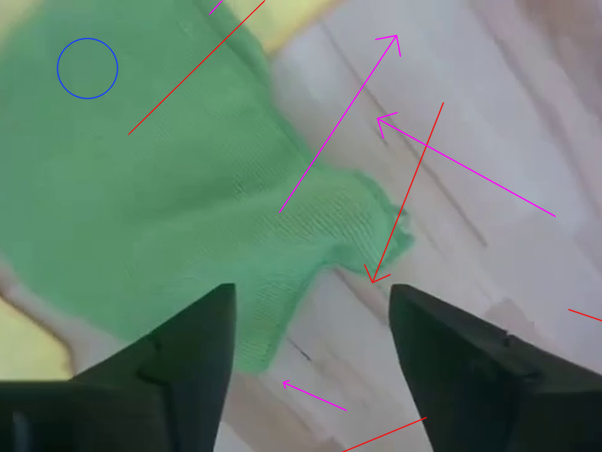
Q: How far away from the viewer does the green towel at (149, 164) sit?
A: The camera is 20.1 centimetres from the green towel at (149, 164).
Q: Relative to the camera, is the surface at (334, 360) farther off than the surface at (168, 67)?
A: yep
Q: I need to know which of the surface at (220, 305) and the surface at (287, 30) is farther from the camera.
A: The surface at (287, 30) is further away.
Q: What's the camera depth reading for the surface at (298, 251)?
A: The depth is 21.0 centimetres.
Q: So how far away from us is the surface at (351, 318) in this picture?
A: Estimated at 23.2 centimetres.
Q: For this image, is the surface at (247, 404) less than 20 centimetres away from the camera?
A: nope
